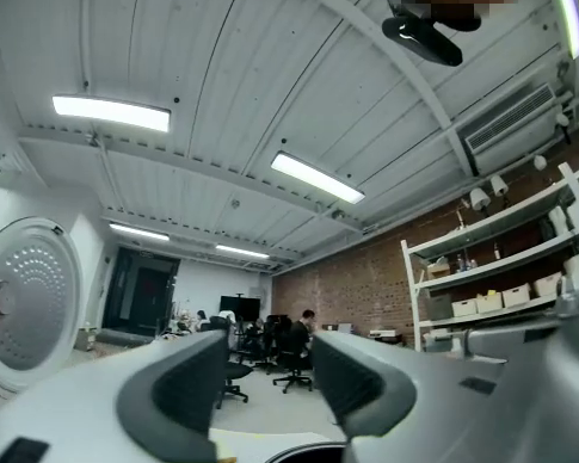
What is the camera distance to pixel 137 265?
3.52 meters

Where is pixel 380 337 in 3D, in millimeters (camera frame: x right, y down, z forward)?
(1291, 1432, 2145)

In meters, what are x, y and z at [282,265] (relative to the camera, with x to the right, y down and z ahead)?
(-0.198, 0.981, 5.102)

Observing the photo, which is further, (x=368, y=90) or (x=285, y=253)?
(x=285, y=253)

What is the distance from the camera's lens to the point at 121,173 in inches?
76.73

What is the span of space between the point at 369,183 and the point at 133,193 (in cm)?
374.8

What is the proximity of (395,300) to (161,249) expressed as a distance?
499.8 cm

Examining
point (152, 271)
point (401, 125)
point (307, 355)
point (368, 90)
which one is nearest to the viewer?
point (368, 90)

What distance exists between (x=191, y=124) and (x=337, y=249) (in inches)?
131.78

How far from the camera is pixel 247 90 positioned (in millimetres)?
1363

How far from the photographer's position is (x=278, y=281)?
548.7 cm

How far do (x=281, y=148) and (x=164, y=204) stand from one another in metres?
2.29

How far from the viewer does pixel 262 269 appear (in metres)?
4.95

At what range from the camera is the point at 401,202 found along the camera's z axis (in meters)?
2.85

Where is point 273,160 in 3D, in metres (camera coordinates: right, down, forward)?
(-0.139, -0.682, 1.667)

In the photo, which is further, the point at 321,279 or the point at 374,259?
the point at 321,279

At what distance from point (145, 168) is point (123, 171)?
0.40 meters

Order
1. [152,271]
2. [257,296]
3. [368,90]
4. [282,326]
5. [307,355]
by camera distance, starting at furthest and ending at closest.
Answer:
1. [257,296]
2. [152,271]
3. [282,326]
4. [307,355]
5. [368,90]

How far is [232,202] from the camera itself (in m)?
2.82

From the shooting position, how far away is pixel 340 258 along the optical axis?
3739 millimetres

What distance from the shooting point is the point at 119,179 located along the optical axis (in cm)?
204.7

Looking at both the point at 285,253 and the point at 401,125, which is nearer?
the point at 401,125

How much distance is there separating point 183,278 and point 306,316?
314.4 cm
